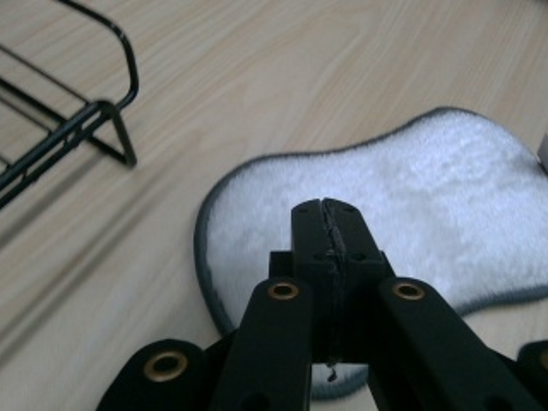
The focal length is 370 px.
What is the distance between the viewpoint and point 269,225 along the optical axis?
15.7 centimetres

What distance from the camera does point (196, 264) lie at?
151mm

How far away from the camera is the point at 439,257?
0.515 feet

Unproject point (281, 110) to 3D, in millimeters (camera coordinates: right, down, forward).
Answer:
(4, -50, 196)

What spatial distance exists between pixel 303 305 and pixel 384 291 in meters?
0.02

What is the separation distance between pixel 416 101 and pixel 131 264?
0.17 m

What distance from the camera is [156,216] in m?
0.16

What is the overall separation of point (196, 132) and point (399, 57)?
13.4 cm

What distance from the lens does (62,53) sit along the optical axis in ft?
0.67

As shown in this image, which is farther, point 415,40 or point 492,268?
point 415,40

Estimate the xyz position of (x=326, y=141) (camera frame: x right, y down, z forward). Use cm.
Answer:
(2.7, -3.3, 18.8)

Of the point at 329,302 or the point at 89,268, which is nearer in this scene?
the point at 329,302

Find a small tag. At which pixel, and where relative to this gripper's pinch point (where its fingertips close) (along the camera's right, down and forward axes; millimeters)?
(547, 154), offset (132, -35, 78)

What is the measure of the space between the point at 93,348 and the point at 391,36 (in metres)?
0.23

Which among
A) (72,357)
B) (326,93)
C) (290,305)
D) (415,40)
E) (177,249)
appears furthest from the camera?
(415,40)

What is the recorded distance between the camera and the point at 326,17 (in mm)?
236

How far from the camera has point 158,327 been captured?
14.0 cm

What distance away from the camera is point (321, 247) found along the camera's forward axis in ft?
0.28
